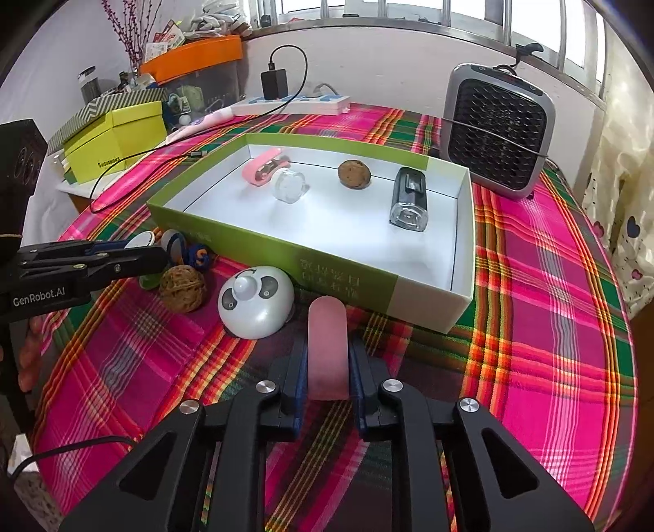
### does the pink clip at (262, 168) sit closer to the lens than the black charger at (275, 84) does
yes

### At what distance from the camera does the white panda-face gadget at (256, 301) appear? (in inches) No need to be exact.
5 in

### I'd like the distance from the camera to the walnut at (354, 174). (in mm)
199 mm

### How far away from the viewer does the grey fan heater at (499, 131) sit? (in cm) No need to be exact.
17 cm

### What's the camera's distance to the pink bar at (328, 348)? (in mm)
105 mm

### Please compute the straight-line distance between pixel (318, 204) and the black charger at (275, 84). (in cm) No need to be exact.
38 cm

